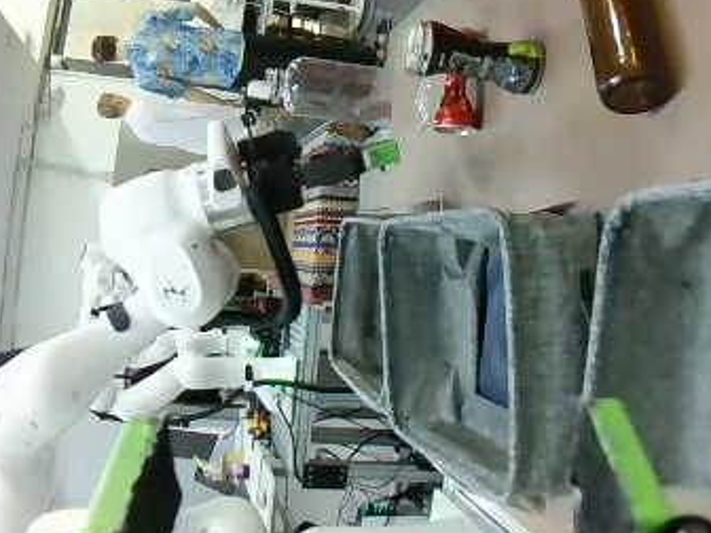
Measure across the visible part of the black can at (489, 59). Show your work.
Physical span: about 13.3 cm
Edge pixels: (406, 45), (541, 69)
Span in pixels = sqrt((541 - 406)^2 + (69 - 45)^2) = 137 px
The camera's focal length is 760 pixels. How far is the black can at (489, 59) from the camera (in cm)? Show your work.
Depth = focal length * physical span / span in pixels = 760 * 13.3 / 137 = 73.8 cm
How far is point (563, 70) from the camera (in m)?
0.678
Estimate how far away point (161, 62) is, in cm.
422.0
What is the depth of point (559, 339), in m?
0.517
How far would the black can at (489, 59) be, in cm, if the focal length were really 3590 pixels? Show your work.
Depth = focal length * physical span / span in pixels = 3590 * 13.3 / 137 = 348.5 cm
